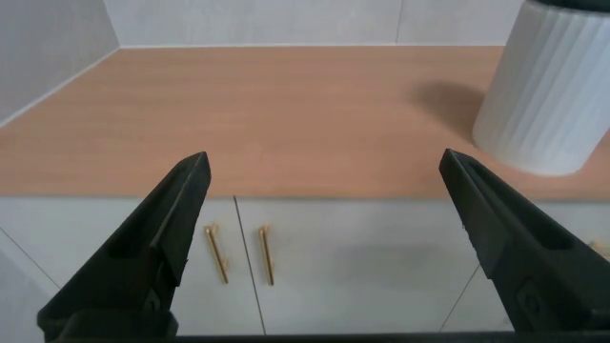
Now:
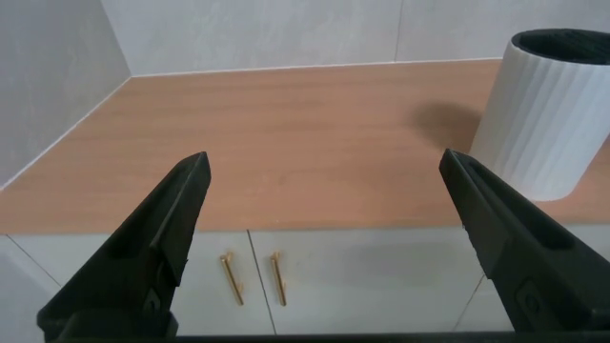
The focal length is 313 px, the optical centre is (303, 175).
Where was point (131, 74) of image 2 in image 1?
[119, 45]
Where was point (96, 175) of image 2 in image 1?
[74, 139]
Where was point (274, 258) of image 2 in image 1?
[262, 231]
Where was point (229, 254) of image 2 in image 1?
[214, 226]
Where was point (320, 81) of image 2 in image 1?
[318, 59]
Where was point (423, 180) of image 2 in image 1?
[424, 153]
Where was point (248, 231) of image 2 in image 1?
[235, 198]
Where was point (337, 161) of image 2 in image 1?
[334, 133]
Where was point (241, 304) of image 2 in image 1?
[225, 282]
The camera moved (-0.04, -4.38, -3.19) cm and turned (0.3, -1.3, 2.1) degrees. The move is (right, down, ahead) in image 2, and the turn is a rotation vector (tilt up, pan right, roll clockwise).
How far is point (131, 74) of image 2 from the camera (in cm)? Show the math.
Same point in image 1: (119, 45)
Lens distortion: small
With the camera's turn undone = (119, 45) rotated by (-0.3, 1.3, -2.1) degrees = (124, 55)
Parallax in y = 55 - 74 = -19 px
Pixels from centre = 55 - 175 = -120 px
Depth = (focal length · move down - pixels from centre · move ahead) / parallax = (313 · (-4.38) - (-120) · (-3.19)) / (-19) = (-1370.94 - 382.8) / (-19) = -1753.74 / (-19) = 92.3 cm
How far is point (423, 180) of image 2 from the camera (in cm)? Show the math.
Same point in image 1: (424, 153)
Lens distortion: small
With the camera's turn undone = (424, 153) rotated by (-0.3, 1.3, -2.1) degrees = (431, 150)
Parallax in y = 150 - 180 = -30 px
Pixels from centre = 150 - 175 = -25 px
Depth = (focal length · move down - pixels from centre · move ahead) / parallax = (313 · (-4.38) - (-25) · (-3.19)) / (-30) = (-1370.94 - 79.75) / (-30) = -1450.69 / (-30) = 48.4 cm
